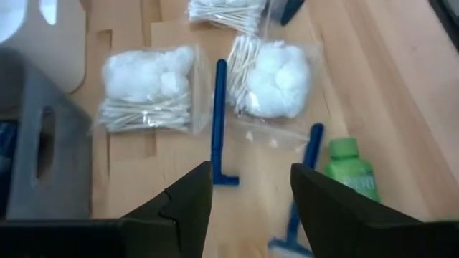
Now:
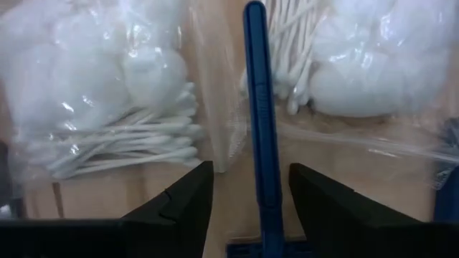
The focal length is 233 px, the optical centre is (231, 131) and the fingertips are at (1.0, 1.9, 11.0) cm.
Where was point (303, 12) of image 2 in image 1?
[246, 66]
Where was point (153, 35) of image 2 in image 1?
[176, 68]
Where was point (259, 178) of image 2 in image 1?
[212, 135]
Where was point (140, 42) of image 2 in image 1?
[170, 70]
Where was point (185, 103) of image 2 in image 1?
[184, 100]
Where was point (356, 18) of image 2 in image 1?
[266, 72]
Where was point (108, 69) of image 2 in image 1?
[154, 79]
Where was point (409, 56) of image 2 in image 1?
[288, 90]
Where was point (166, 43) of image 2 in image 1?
[180, 72]
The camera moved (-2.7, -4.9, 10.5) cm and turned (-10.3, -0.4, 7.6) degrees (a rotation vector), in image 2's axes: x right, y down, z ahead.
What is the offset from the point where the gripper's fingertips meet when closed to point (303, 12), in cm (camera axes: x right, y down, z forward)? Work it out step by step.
Match in image 1: (246, 66)
Lens distortion: small
With the camera's turn undone = (246, 66) rotated by (10.3, 0.4, -7.6) degrees = (236, 16)
Disparity in x = 236 - 303 = -67 px
Pixels from centre = 236 - 231 = 5 px
Depth = (focal length * move right - pixels from centre * move ahead) / disparity = (233 * (-2.7) - 5 * 10.5) / (-67) = (-629.1 - 52.5) / (-67) = -681.6 / (-67) = 10.2 cm
Right of the camera = (x - centre x) * depth / focal length = (303 - 231) * 10.2 / 233 = 3.2 cm
Down from the camera = (y - centre y) * depth / focal length = (12 - 131) * 10.2 / 233 = -5.2 cm
Offset = (right, down, depth) - fingertips = (3.2, -5.2, 10.2) - (1.0, 1.9, 11.0) = (2.2, -7.1, -0.8) cm
Between the fingers? no
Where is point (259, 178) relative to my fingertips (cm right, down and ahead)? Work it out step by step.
Match in image 1: (212, 135)
Lens distortion: small
With the camera's turn undone = (212, 135) rotated by (10.3, 0.4, -7.6) degrees = (211, 95)
Disparity in y = 95 - 178 = -83 px
Pixels from centre = 95 - 131 = -36 px
Depth = (focal length * move down - pixels from centre * move ahead) / disparity = (233 * (-4.9) - (-36) * 10.5) / (-83) = (-1141.7 - (-378)) / (-83) = -763.7 / (-83) = 9.2 cm
Right of the camera = (x - centre x) * depth / focal length = (259 - 231) * 9.2 / 233 = 1.1 cm
Down from the camera = (y - centre y) * depth / focal length = (178 - 131) * 9.2 / 233 = 1.9 cm
Offset = (right, down, depth) - fingertips = (1.1, 1.9, 9.2) - (1.0, 1.9, 11.0) = (0.1, 0.0, -1.8) cm
Between the fingers? yes
